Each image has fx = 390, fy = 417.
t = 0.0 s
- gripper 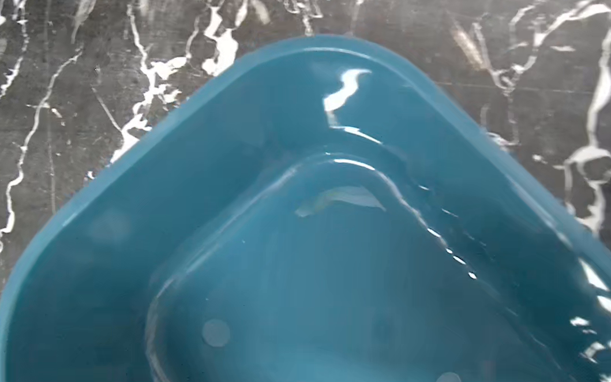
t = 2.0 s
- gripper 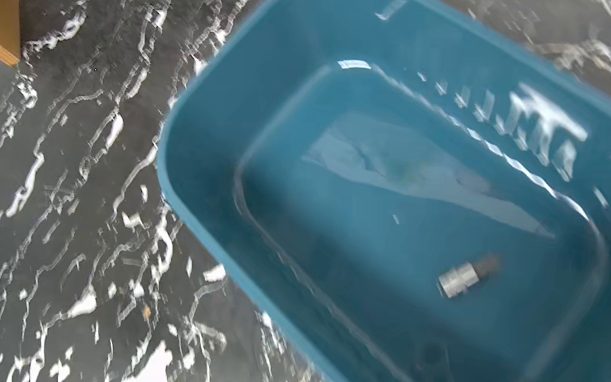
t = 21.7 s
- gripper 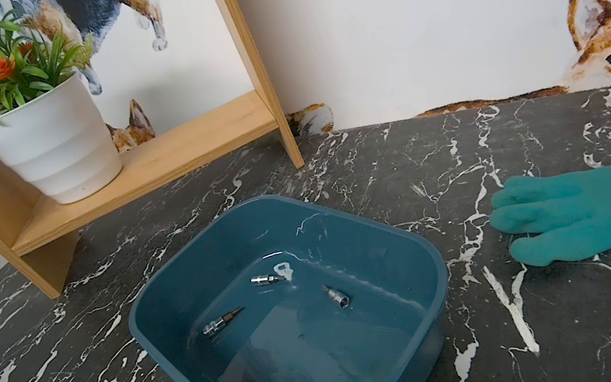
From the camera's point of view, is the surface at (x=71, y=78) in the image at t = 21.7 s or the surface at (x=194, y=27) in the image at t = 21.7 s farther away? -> surface at (x=194, y=27) in the image at t = 21.7 s
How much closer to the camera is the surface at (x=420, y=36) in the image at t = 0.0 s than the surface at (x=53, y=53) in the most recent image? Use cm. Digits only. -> 31.7
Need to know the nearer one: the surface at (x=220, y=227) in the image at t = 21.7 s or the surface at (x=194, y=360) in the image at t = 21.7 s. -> surface at (x=194, y=360) in the image at t = 21.7 s
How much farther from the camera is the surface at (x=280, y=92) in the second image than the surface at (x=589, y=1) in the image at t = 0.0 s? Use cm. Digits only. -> 8.1
